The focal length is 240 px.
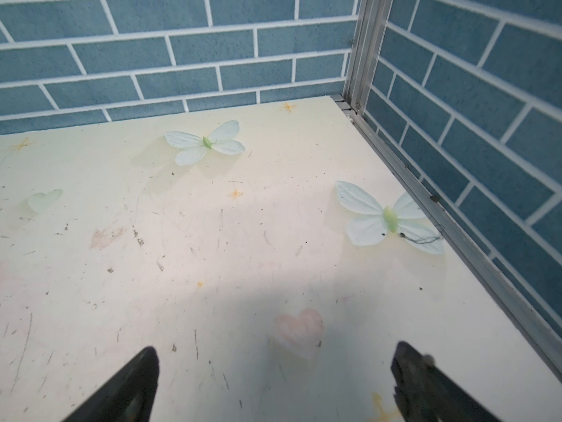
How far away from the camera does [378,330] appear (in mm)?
174

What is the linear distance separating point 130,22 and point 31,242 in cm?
28.6

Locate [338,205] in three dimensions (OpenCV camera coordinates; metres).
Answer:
(0.060, -0.005, 0.254)

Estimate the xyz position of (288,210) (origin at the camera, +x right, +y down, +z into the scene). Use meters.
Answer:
(0.008, 0.000, 0.247)

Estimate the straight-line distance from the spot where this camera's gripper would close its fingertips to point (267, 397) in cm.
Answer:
7.7

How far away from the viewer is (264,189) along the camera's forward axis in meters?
0.266

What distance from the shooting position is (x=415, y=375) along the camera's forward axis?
3.03 inches

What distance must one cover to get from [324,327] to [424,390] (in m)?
0.106

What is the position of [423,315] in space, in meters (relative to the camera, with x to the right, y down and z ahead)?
(0.108, 0.074, 0.182)

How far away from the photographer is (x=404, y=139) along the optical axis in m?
0.373

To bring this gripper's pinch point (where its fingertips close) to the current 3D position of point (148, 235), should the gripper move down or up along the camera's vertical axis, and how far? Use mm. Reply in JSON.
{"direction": "up", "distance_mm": 32}

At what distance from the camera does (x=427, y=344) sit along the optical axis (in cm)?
16.9

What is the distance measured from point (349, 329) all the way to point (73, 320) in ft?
0.680

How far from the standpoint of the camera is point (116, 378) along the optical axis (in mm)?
71

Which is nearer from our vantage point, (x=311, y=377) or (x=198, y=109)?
(x=311, y=377)

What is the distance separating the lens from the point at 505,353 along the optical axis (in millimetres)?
166

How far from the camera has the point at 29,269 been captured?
19.6 cm

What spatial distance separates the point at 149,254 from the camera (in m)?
0.209

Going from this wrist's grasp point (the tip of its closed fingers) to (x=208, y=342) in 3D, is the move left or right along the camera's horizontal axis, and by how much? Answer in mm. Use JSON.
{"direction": "left", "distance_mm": 47}

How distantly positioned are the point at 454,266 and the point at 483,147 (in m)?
0.136

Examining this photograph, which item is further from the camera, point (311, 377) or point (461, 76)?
point (461, 76)

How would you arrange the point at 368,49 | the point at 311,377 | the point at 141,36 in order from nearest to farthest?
1. the point at 311,377
2. the point at 141,36
3. the point at 368,49

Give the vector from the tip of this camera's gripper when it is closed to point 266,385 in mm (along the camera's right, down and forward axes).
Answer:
(-5, 51, 57)

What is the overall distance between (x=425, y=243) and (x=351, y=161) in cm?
12.4

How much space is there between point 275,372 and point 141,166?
26.3 centimetres

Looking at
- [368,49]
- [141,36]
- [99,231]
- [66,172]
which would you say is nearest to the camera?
[99,231]
